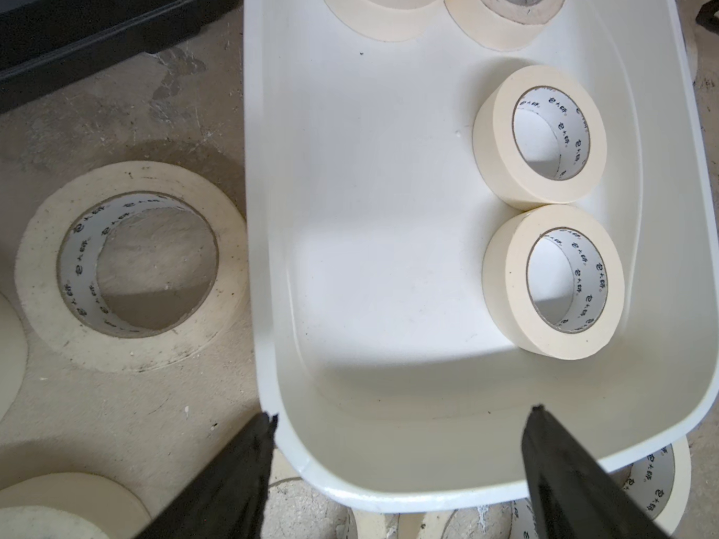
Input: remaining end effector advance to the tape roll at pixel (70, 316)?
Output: 9.0 cm
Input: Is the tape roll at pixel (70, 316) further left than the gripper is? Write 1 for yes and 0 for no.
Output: 1
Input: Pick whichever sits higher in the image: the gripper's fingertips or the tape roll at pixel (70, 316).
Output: the tape roll at pixel (70, 316)
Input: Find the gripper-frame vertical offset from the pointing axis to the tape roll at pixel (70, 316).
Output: down: 3.6 cm
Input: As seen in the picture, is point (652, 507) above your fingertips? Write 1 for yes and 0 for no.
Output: 0
